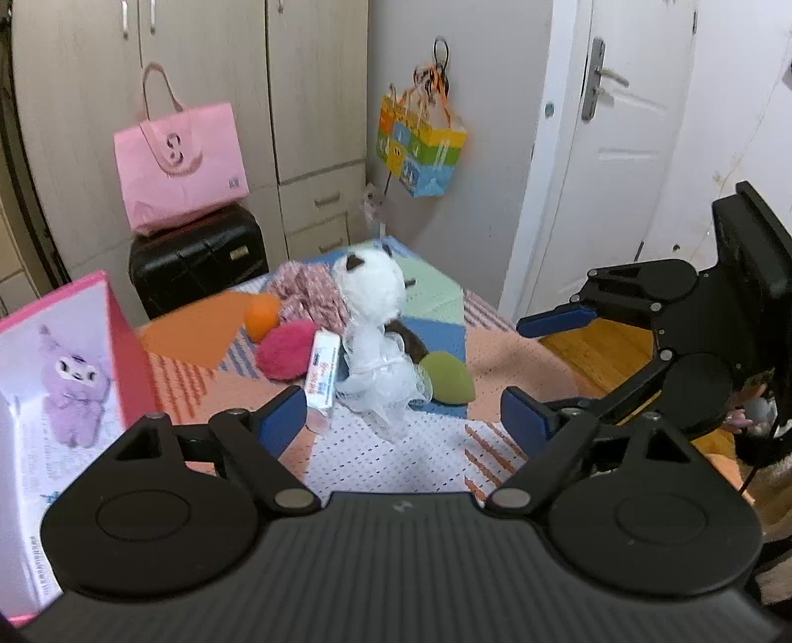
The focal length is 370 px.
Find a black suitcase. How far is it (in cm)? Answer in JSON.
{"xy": [198, 257], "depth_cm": 75.3}
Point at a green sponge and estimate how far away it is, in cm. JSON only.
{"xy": [448, 379], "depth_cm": 29.7}
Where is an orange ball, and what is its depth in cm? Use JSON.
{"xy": [263, 317], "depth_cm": 33.3}
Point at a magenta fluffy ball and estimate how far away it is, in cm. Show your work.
Location: (287, 349)
Opposite edges: (276, 381), (290, 320)
Size in the image = √((290 - 276)² + (381 - 320)²) = 63 px
True size ≈ 5.6 cm
Distance = focal length · true size / size in the image = 370 · 5.6 / 63 = 32.9 cm
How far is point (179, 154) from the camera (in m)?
0.695
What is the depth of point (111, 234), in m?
0.735
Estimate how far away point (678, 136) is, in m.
1.054
